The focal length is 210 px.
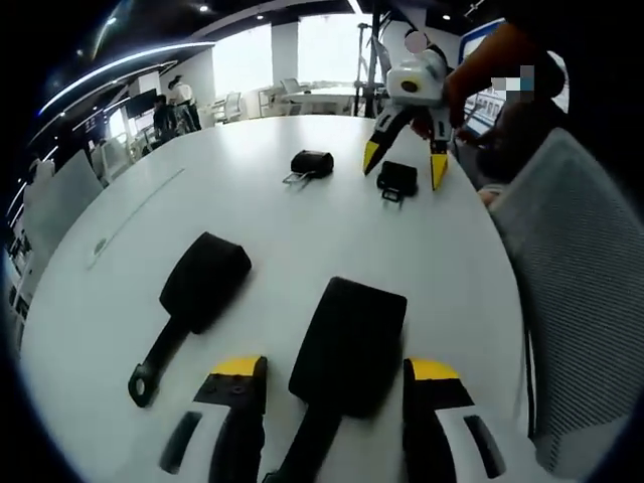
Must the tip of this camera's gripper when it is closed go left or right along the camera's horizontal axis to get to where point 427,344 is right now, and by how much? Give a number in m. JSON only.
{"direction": "right", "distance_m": 0.059}

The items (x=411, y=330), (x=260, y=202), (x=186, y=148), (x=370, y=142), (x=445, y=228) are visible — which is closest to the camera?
(x=411, y=330)

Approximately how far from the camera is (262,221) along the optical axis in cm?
20.4

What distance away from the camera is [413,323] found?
0.134 m

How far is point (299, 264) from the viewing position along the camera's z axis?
0.169 meters

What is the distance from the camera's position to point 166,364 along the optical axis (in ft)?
0.345

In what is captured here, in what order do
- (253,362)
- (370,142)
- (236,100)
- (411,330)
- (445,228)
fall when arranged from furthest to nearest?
(236,100) → (370,142) → (445,228) → (411,330) → (253,362)

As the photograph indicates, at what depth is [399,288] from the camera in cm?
15.3

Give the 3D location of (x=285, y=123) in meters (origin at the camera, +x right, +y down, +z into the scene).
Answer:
(-0.134, -0.384, 0.514)

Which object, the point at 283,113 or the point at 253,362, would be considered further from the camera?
the point at 283,113

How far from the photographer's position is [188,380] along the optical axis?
10.1cm

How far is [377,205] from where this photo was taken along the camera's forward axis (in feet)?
0.728

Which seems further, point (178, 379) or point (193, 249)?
point (193, 249)

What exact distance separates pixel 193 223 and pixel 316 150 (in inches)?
9.32

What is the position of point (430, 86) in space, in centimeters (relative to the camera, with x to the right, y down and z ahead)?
(12.7, -22.2, 18.8)

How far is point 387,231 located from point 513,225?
17.4 centimetres

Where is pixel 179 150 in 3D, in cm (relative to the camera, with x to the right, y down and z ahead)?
(-44.7, -31.4, 44.9)

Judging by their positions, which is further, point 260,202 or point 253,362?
point 260,202

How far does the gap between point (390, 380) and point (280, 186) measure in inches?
9.32

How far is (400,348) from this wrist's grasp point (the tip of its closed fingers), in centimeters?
4.1

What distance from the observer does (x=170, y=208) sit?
0.233 m

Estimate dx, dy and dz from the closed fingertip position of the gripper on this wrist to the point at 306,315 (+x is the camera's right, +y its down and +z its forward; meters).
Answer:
(-0.021, -0.019, 0.024)

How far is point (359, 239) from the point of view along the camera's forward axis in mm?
187

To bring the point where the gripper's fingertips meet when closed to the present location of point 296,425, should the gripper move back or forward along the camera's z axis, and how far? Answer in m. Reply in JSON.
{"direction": "back", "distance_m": 0.024}

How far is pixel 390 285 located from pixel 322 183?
0.521 ft

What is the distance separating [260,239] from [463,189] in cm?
28.3

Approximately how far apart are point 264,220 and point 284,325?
115mm
